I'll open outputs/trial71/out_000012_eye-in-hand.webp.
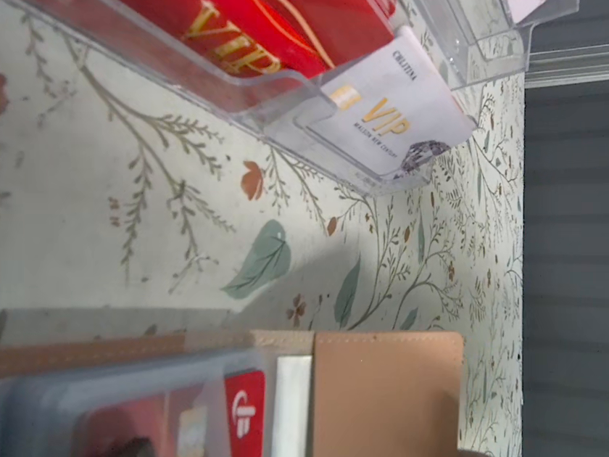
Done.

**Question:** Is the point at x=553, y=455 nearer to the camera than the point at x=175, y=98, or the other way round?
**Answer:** It's the point at x=175, y=98.

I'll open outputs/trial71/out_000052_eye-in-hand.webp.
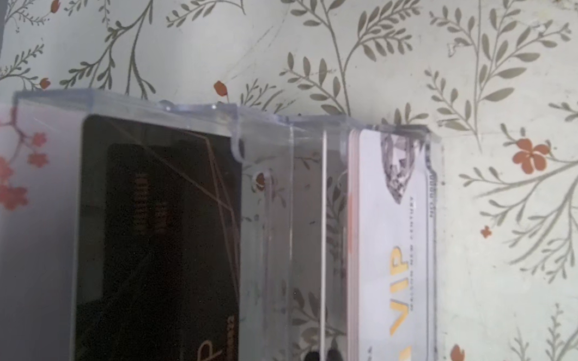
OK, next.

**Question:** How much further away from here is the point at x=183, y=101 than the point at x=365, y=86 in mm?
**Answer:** Depth difference is 34 mm.

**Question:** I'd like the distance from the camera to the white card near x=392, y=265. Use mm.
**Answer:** The depth is 123 mm.

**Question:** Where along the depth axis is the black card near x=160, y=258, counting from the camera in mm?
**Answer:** Roughly 105 mm from the viewpoint.

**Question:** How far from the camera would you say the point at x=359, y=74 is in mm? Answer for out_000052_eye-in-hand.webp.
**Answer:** Depth: 162 mm.

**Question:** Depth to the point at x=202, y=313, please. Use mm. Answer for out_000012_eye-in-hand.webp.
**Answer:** It's roughly 147 mm from the lens.

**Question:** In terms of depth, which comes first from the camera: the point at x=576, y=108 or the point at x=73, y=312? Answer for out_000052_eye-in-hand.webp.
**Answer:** The point at x=73, y=312, by the look of it.

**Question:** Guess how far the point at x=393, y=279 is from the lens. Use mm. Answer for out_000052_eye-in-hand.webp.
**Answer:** 124 mm or so.

